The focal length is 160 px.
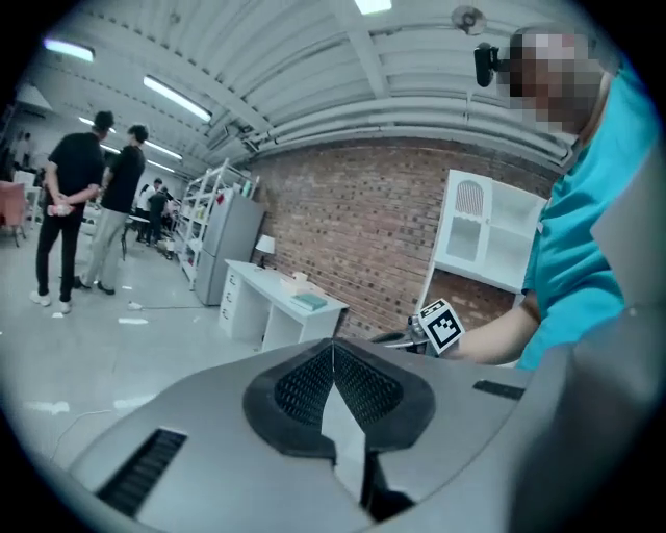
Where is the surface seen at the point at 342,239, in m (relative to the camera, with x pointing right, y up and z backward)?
(0.104, 0.234, -1.508)

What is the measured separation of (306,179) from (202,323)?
2.08 metres

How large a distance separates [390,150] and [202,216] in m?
2.96

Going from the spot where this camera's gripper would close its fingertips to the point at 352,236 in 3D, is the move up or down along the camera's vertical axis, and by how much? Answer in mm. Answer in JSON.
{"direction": "up", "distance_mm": 312}

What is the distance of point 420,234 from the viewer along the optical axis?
1.18 m

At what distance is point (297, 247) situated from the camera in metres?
1.78

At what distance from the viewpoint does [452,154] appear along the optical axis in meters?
1.08

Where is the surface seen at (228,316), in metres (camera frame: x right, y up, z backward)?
(-1.067, -0.546, -1.408)

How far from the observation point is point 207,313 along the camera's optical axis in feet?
5.14

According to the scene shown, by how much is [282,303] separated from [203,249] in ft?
5.72

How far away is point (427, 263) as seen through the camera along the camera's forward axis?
113.2 centimetres

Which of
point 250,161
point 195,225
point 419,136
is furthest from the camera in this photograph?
point 250,161

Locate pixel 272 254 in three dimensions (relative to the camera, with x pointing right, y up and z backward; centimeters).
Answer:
(-77.7, 12.4, -196.4)

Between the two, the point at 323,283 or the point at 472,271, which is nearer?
the point at 472,271

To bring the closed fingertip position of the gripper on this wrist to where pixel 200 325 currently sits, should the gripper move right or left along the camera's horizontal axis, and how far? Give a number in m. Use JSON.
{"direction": "left", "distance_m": 1.400}

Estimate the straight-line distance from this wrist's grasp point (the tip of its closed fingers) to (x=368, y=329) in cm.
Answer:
131.8

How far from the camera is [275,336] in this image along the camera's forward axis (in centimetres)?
109.4

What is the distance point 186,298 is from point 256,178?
6.915ft

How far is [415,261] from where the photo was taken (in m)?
1.18

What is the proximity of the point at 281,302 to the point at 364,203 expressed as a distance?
1148mm

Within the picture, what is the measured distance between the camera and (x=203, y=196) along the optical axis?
2100 mm

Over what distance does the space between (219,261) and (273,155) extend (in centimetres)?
199.1

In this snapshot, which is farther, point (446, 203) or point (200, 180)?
point (200, 180)

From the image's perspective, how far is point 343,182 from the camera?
1.58 metres

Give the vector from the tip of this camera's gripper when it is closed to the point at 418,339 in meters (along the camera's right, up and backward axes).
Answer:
(0.153, -0.088, -0.145)

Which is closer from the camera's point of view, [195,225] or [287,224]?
[287,224]

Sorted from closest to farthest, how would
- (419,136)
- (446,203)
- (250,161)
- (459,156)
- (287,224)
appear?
(446,203), (459,156), (419,136), (287,224), (250,161)
